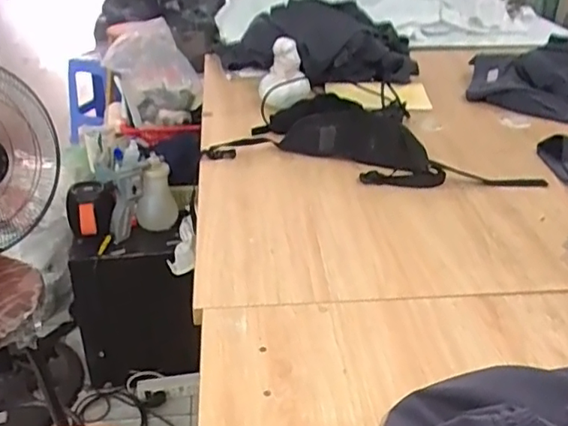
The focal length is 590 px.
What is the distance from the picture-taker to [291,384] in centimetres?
63.4

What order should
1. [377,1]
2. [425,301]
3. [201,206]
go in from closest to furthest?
1. [425,301]
2. [201,206]
3. [377,1]

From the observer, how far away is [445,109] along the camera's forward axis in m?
1.328

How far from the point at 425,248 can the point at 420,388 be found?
0.940 feet

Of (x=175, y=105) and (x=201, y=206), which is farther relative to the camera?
(x=175, y=105)

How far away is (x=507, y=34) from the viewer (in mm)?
1857

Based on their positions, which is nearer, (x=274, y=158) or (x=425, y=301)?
(x=425, y=301)

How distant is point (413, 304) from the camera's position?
0.757 meters

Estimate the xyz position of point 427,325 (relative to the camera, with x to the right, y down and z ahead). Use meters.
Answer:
(0.175, 0.137, 0.719)

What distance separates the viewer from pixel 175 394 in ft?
5.124

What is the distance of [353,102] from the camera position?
4.074ft

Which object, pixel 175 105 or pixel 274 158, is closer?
pixel 274 158

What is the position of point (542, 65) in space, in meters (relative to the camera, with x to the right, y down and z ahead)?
(0.565, -0.322, 1.284)

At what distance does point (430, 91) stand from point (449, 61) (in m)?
0.265

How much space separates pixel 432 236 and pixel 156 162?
2.552ft

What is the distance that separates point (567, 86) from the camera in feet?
4.141

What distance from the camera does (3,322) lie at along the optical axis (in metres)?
0.990

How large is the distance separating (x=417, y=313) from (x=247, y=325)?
215 millimetres

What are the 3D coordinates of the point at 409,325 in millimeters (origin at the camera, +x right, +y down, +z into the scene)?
(153, 138, 716)

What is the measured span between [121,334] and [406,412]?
3.753 feet

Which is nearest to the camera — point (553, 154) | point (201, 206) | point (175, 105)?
point (201, 206)

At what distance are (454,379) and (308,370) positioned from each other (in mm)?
155

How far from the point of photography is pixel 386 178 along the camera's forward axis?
102.0cm
